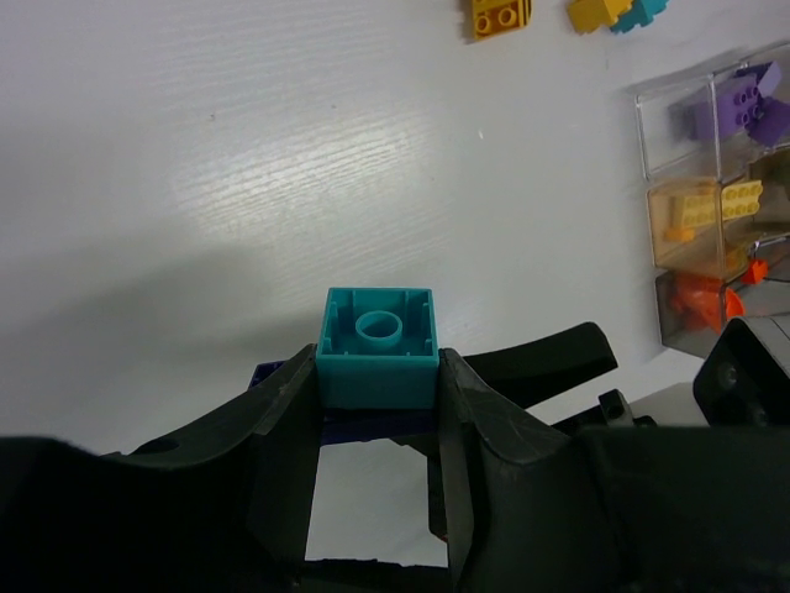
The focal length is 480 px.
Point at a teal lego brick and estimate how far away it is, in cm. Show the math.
Position in the image: (377, 357)
Opposite edges: (317, 348), (437, 348)
Size in the image = 437 − 317 = 120 px
Physical size ≈ 3.2 cm
Depth = focal length × physical size ÷ size in the image = 480 × 3.2 ÷ 120 = 12.8 cm
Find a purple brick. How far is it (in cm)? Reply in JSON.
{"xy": [769, 73], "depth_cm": 40.6}
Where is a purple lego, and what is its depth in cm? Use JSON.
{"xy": [769, 130], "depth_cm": 39.0}
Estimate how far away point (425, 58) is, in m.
0.30
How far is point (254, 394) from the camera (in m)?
0.10
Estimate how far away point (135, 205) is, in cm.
24.0
